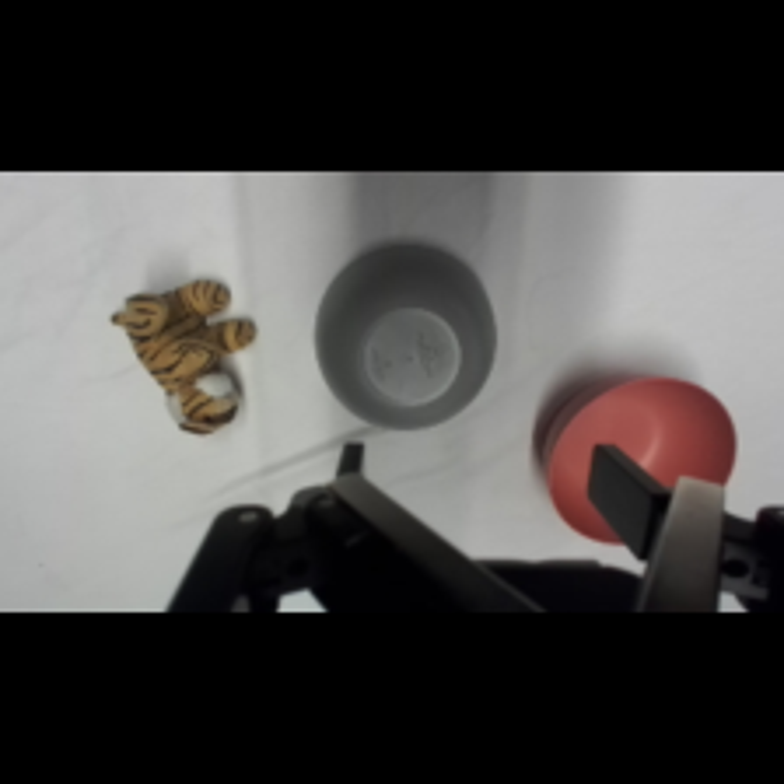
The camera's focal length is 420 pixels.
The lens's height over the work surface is 0.41 m.
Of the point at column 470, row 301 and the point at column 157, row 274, the point at column 157, row 274 is lower.
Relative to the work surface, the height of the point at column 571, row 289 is 0.00 m.
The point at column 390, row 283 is 0.05 m above the work surface.
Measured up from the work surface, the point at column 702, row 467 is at 0.04 m.
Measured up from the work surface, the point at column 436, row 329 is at 0.06 m.
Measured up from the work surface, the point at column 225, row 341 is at 0.02 m.
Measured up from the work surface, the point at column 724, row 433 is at 0.05 m.
